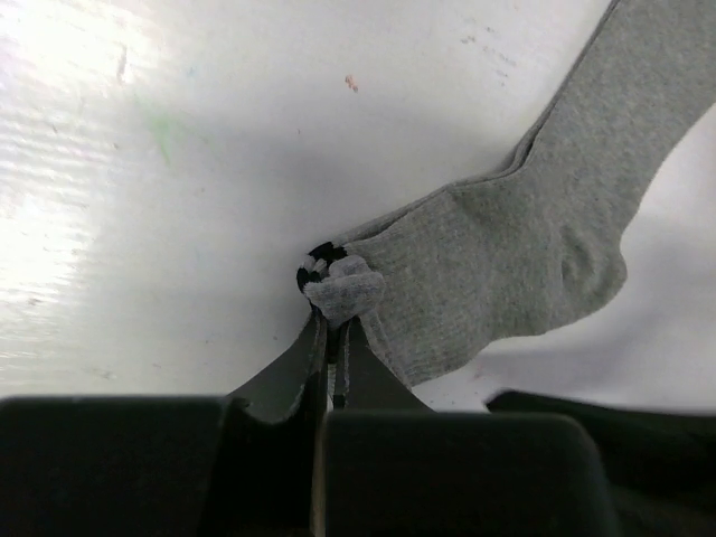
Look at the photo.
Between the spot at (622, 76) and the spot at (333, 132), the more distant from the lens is the spot at (622, 76).
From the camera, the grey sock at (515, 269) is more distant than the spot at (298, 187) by 0.043 meters.
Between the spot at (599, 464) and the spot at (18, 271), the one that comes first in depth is the spot at (599, 464).
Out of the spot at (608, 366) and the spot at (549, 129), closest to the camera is the spot at (549, 129).
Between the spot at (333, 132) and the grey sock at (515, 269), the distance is 0.104 meters.
